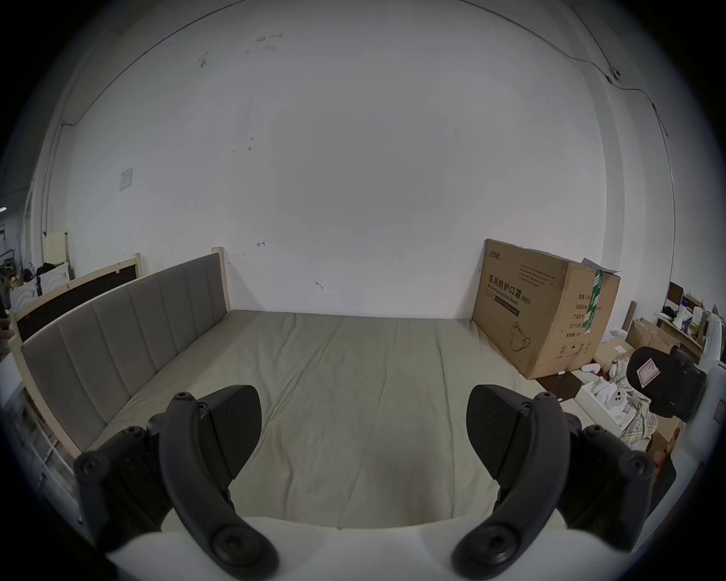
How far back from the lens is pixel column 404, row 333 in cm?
104

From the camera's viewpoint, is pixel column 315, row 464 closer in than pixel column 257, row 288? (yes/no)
Yes.

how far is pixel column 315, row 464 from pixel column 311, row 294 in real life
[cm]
90

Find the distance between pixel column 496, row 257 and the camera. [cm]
100

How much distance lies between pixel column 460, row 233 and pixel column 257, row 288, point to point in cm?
120

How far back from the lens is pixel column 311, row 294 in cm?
118

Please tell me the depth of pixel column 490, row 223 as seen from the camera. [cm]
107

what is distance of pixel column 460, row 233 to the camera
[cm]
109

